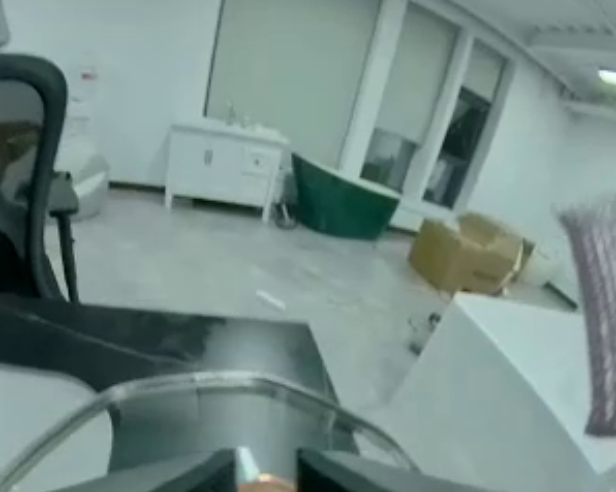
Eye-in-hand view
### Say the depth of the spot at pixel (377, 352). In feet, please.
5.4 ft from the camera.

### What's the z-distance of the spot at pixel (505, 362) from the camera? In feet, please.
Roughly 2.7 ft from the viewpoint.

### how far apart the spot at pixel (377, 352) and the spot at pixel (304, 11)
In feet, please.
Around 10.7 ft.

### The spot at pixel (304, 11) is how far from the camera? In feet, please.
Depth: 9.5 ft.

